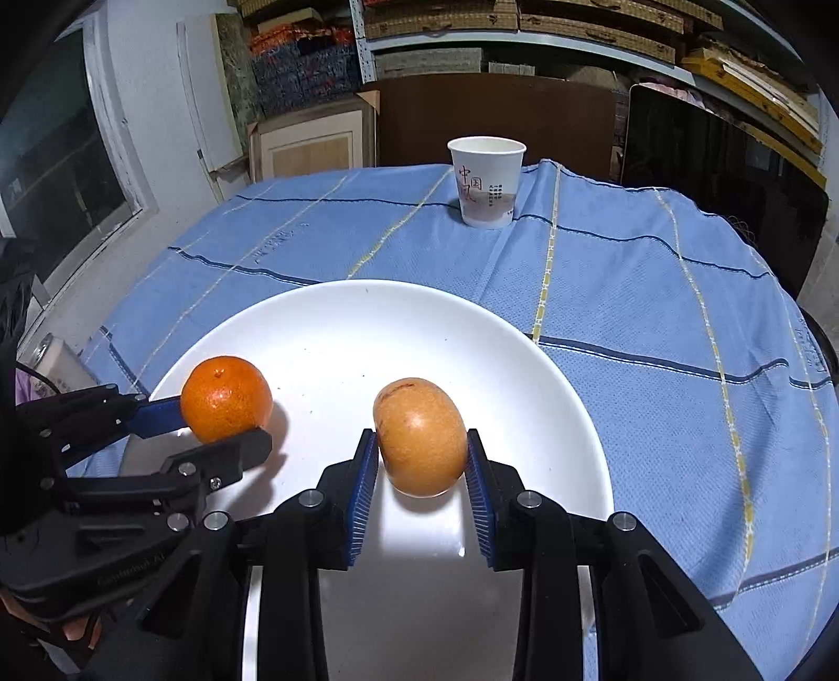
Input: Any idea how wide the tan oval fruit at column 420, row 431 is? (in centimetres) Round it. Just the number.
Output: 3
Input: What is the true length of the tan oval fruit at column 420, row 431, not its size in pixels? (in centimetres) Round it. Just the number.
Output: 4
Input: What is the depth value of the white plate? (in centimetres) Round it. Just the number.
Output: 11
